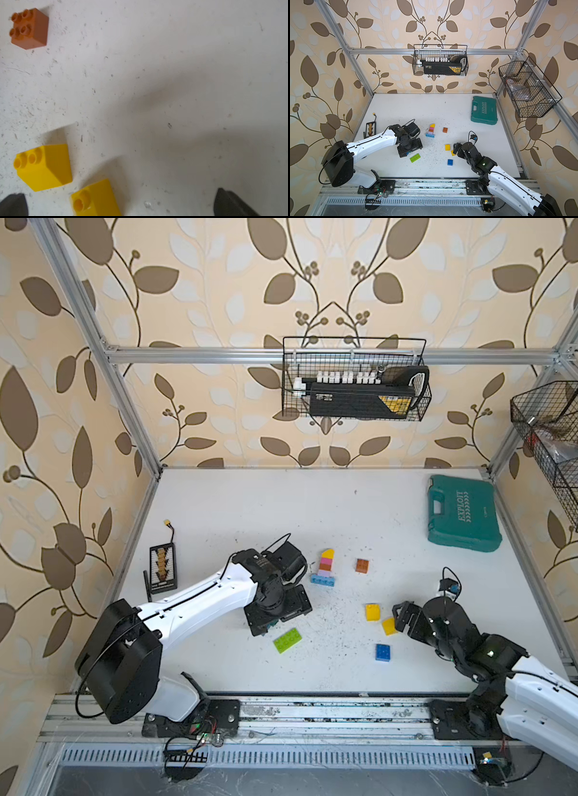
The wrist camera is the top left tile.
Along the tool axis, the yellow sloped plastic brick at (96, 214) sits beyond the tool tip by 2 centimetres.
To grasp the yellow sloped plastic brick at (96, 214), the jaws have to slide left.
